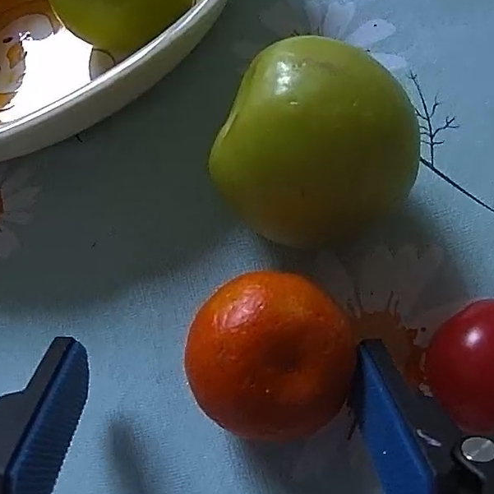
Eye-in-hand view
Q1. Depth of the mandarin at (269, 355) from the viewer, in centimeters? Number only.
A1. 9.9

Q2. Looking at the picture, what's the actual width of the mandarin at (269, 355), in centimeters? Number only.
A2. 3.7

